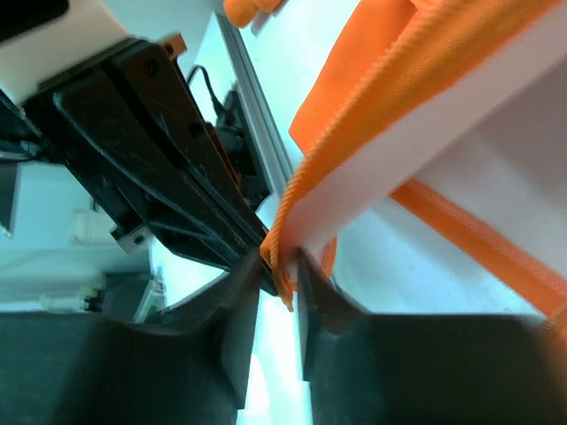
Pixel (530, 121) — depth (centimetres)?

Approx. 18 cm

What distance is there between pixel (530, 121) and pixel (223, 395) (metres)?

Approx. 0.20 m

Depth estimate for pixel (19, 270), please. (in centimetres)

Approx. 180 cm

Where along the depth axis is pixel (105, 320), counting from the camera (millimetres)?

Approx. 34 mm

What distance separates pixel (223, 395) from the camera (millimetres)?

Approx. 68 mm

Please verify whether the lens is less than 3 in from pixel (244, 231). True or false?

False

